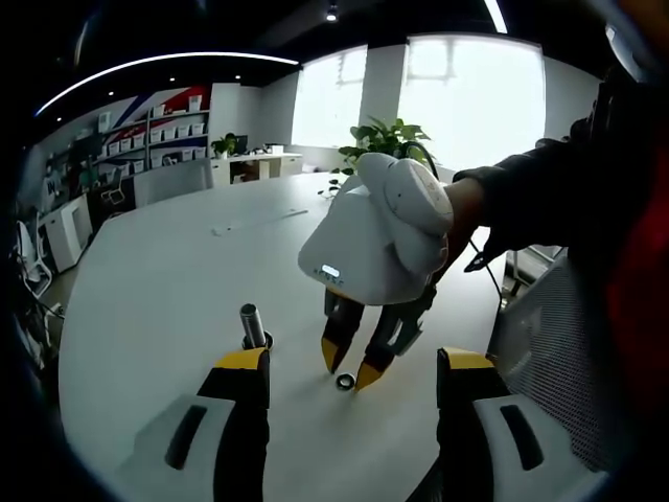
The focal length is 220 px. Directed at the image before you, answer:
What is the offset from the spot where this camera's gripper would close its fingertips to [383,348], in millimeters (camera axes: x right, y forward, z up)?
(24, 54, -18)

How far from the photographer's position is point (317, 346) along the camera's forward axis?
24.3 centimetres

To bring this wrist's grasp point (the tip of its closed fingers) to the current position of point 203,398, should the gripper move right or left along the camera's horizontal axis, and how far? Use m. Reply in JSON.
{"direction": "left", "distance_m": 0.054}

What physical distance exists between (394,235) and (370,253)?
1.4 centimetres

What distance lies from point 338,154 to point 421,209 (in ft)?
12.007

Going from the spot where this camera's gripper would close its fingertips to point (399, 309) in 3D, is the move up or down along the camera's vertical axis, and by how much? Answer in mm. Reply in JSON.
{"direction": "up", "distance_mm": 19}

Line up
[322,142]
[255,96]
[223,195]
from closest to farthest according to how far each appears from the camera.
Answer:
[223,195]
[322,142]
[255,96]

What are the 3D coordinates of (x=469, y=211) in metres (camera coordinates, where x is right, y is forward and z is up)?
(0.100, 0.162, 0.037)

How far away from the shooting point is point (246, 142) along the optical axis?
309.9 cm

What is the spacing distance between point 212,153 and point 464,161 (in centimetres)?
492.2

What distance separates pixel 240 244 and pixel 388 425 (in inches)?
17.05

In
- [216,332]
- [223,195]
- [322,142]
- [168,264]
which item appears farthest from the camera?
[322,142]

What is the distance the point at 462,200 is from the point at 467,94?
9.160 feet

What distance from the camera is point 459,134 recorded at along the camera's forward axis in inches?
81.97

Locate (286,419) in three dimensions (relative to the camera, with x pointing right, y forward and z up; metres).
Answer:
(-0.058, 0.157, -0.152)

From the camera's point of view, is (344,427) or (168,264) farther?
(168,264)

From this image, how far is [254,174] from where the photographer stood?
11.429 ft

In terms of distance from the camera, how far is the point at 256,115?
444.7 centimetres

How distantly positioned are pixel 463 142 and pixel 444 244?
2714 millimetres

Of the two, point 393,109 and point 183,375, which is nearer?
point 183,375

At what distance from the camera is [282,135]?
4.074 m

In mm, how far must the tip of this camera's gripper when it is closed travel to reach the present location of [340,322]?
77

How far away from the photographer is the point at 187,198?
75.1cm

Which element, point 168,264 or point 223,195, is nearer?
point 168,264

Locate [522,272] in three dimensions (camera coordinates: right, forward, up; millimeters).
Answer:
(1080, 1075, -105)

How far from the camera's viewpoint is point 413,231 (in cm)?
8.8

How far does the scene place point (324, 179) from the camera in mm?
1226
